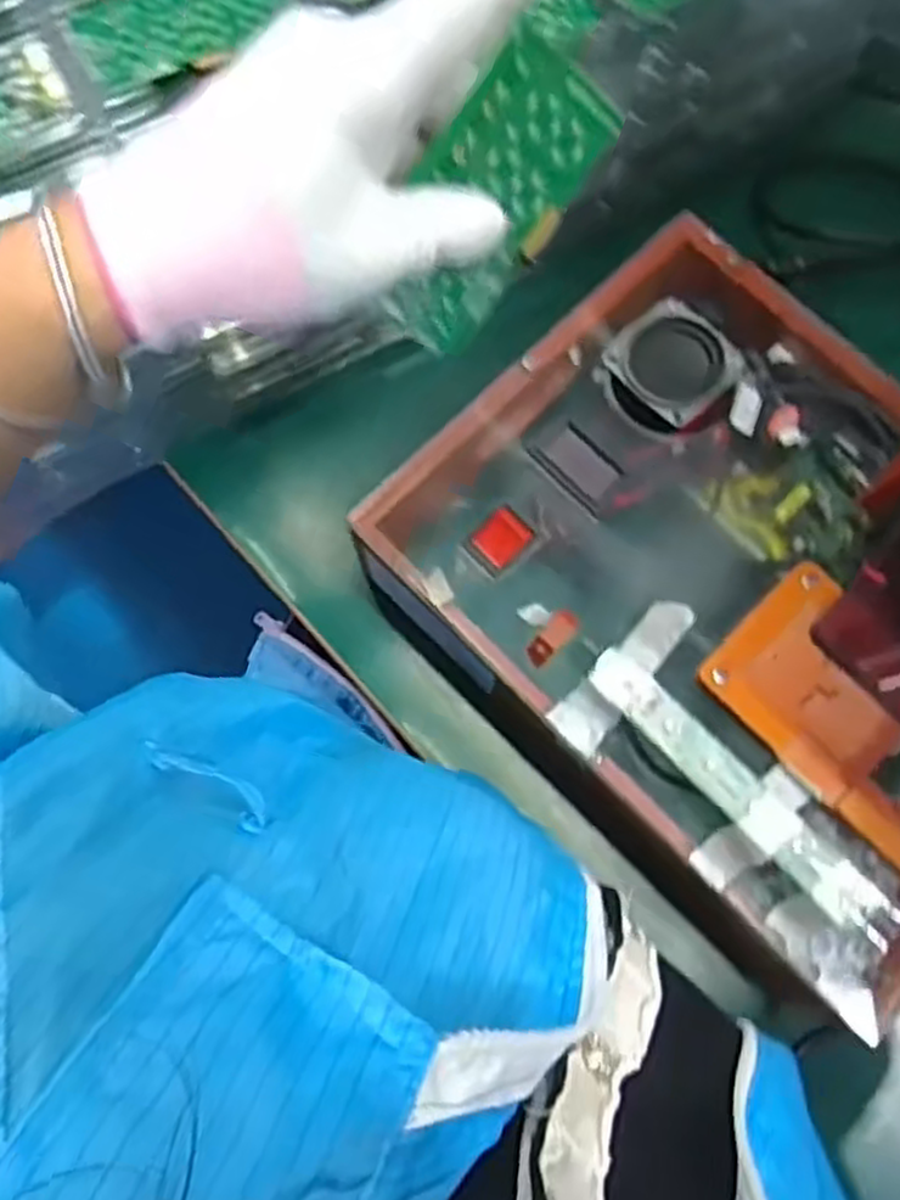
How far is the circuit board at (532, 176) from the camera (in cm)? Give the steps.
Endpoints: (580, 71), (397, 323)
True span ≈ 10.0 cm
Span in pixels = √((580 − 397)² + (323 − 71)²) = 311 px
Focal length ≈ 870 px
Distance = focal length × true span ÷ span in pixels = 870 × 10.0 ÷ 311 = 28.0 cm
